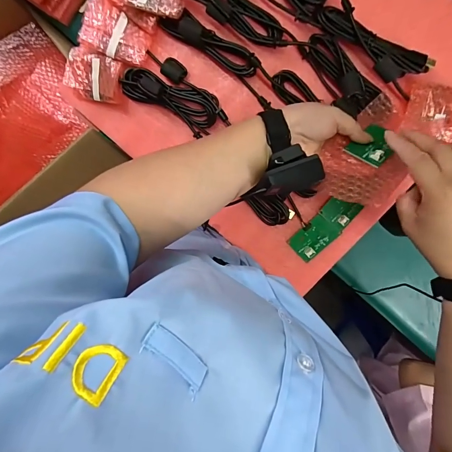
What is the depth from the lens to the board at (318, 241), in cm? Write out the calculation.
Opposite edges: (300, 257), (339, 224)
Real size parallel to the image plane ≈ 7.7 cm
Apparent size = √((339 − 300)² + (257 − 224)²) = 51 px
Focal length ≈ 310 px
Depth = focal length × real size ÷ apparent size = 310 × 7.7 ÷ 51 = 46.8 cm
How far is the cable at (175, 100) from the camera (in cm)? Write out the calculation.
Opposite edges: (132, 67), (229, 125)
Real size parallel to the image plane ≈ 15.9 cm
Apparent size = √((229 − 132)² + (125 − 67)²) = 113 px
Depth = focal length × real size ÷ apparent size = 310 × 15.9 ÷ 113 = 43.6 cm
